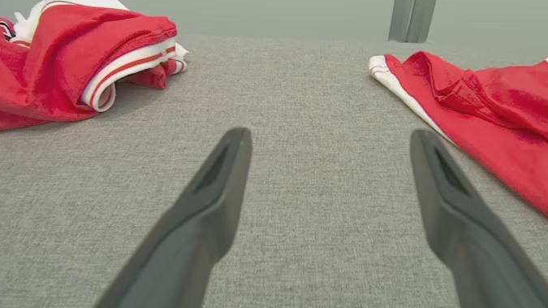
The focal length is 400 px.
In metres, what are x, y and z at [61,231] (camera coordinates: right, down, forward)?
(-0.110, 0.040, 0.222)

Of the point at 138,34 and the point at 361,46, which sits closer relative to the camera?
the point at 138,34

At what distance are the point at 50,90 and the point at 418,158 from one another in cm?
27.2

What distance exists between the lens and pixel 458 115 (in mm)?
275

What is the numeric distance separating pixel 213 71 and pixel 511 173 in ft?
0.802

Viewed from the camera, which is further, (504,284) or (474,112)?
(474,112)

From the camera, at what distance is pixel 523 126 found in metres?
0.259

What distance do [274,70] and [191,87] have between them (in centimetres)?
7.3

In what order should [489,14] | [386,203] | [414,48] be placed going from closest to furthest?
[386,203], [414,48], [489,14]

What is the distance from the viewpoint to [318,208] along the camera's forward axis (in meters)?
0.225

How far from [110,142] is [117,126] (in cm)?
1.8

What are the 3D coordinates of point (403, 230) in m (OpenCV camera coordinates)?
(0.070, 0.041, 0.212)

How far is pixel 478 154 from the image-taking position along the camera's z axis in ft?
0.797

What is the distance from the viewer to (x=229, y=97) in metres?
0.311

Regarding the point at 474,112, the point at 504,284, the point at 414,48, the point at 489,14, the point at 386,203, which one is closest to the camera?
the point at 504,284

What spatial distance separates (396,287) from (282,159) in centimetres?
10.3

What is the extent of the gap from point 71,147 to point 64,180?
3.1 centimetres

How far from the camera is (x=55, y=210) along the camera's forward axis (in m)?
0.233

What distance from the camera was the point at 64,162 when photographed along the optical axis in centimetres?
26.1

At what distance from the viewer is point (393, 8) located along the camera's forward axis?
0.671m

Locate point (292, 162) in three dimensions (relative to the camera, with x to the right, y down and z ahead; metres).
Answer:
(0.012, 0.005, 0.253)

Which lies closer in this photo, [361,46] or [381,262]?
[381,262]

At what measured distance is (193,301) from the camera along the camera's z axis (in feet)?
0.243
